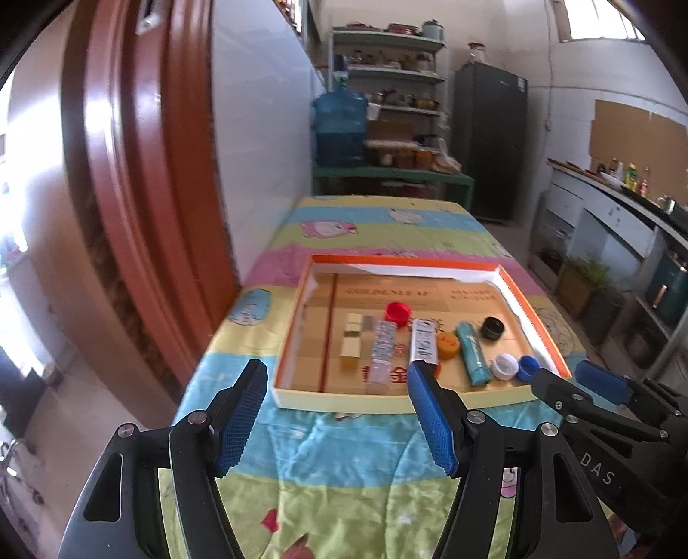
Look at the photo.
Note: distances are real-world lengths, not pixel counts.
As the crow flies, the spot at pixel (526,179) to the spot at pixel (320,141) is 197.4cm.
The camera is separated from the spot at pixel (353,143) by 112.9cm.
As the crow flies, the spot at pixel (283,145) to the spot at pixel (388,481) is 69.3cm.
The spot at pixel (353,143) lies at a distance from the spot at pixel (332,309) of about 109.9cm.
Checking the spot at pixel (526,179) against the spot at pixel (388,481), the farther from the camera turns out to be the spot at pixel (526,179).
